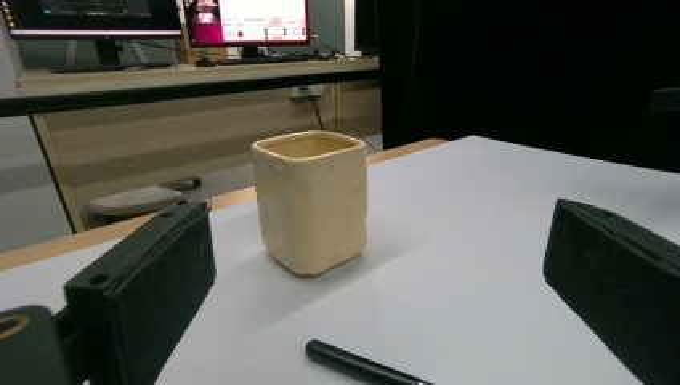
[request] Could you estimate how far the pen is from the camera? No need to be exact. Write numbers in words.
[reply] twenty-one centimetres
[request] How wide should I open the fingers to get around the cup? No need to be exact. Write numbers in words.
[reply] nine centimetres
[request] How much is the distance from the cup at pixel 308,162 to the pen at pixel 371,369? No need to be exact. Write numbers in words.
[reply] fourteen centimetres
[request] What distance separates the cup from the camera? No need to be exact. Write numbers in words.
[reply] twenty-six centimetres
